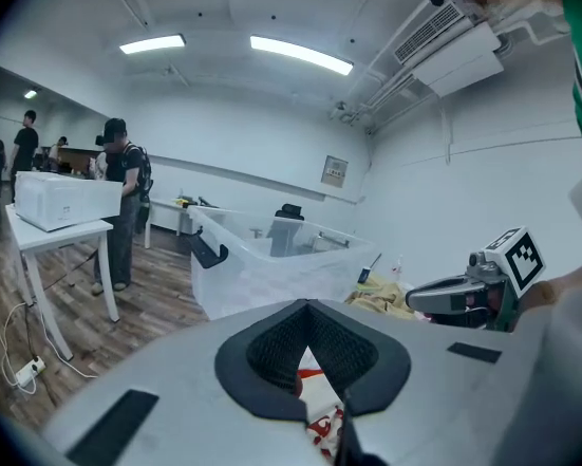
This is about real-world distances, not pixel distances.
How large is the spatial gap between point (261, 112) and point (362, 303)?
10.853 feet

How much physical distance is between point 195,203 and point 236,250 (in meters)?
2.394

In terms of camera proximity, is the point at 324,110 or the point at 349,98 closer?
the point at 349,98

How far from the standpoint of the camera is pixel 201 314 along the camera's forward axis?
130.7 cm

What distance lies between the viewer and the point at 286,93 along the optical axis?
7.588 ft

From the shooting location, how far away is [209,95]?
2.325 meters

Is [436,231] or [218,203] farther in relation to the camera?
[218,203]

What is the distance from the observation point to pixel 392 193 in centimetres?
214.0

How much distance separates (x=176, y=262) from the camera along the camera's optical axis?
1995 millimetres

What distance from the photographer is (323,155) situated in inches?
110.77

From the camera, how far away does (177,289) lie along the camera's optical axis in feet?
4.992

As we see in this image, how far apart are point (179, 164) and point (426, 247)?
4.178m

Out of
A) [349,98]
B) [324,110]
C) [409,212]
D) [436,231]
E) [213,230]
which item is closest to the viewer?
[213,230]

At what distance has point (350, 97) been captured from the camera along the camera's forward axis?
2.107 meters

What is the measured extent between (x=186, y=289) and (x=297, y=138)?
9.531 feet

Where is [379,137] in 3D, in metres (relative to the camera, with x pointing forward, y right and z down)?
(2.565, 1.728, -1.874)

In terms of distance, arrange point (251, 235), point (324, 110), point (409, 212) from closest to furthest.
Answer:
point (251, 235) → point (409, 212) → point (324, 110)

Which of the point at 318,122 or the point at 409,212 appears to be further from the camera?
the point at 318,122

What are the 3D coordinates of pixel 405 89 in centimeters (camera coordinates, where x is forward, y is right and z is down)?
(142.8, 158.2, -203.5)

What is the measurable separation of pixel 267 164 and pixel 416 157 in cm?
242.4

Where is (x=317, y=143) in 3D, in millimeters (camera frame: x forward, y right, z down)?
(2750, 484, -1711)

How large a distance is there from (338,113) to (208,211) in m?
3.239

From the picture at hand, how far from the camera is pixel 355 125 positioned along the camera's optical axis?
2.701 meters
